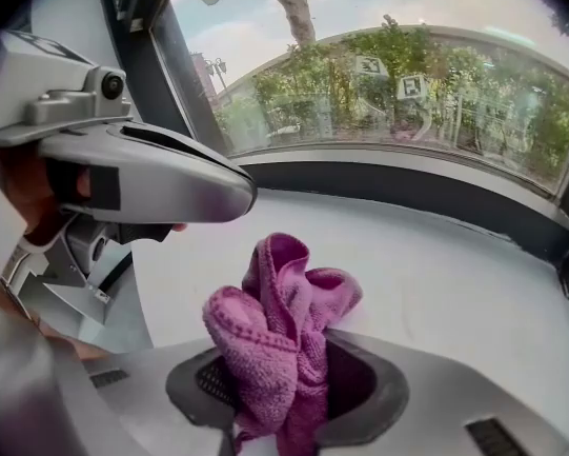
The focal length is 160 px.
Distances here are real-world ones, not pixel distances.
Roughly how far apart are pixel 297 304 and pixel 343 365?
0.039 metres

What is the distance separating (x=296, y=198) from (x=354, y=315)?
196mm

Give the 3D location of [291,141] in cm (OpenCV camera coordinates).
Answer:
(1.5, -18.3, 32.1)

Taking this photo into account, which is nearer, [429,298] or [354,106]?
[429,298]

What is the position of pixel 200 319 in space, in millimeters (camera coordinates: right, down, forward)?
(-88, 92, 138)

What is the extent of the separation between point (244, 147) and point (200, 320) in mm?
432

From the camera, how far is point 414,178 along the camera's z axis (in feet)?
0.468

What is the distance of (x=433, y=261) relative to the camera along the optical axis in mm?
111

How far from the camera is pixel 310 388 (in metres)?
0.054

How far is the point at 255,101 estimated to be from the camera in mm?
312

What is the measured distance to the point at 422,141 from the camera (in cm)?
17.2

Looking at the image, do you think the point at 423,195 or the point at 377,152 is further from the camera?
the point at 377,152

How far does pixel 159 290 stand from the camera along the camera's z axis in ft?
0.626

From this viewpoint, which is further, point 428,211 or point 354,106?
point 354,106

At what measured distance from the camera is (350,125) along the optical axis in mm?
232

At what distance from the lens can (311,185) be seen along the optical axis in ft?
0.812

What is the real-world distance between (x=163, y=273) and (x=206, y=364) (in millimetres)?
235

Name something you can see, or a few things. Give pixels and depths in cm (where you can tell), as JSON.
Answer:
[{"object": "crumpled purple cloth", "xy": [275, 337], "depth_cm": 5.4}, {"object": "white sill", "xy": [459, 280]}]
